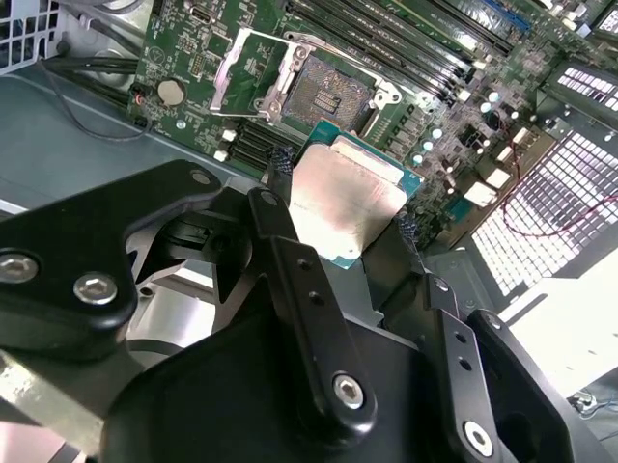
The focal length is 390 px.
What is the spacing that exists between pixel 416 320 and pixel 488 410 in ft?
0.111

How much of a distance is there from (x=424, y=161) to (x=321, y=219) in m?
0.218

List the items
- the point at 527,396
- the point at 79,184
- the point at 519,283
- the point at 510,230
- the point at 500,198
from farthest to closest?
1. the point at 500,198
2. the point at 510,230
3. the point at 519,283
4. the point at 79,184
5. the point at 527,396

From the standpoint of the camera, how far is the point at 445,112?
0.310m

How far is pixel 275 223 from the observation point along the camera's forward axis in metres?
0.101

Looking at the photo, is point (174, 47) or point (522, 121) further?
point (522, 121)

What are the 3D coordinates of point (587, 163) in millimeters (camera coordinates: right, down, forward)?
(189, -45, 255)

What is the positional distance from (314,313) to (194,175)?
0.172 ft

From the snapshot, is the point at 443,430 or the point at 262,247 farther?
the point at 262,247

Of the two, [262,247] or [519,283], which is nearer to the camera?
[262,247]

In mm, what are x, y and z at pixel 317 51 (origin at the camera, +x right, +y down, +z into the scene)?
(7, -133, 284)

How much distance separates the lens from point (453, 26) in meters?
0.270

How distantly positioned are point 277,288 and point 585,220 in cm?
24.3

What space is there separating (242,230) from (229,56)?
6.92 inches

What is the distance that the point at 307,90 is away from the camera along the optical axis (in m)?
0.300

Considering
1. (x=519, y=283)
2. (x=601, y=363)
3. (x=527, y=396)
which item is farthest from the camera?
(x=601, y=363)

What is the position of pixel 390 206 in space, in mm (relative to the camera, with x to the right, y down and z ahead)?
(32, -9, 145)

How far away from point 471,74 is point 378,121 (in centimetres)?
7.6

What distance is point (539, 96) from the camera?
0.987 ft

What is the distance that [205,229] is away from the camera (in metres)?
0.103

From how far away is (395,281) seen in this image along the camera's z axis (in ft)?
0.423

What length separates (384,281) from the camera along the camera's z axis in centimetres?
13.6

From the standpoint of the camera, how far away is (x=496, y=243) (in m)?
0.304
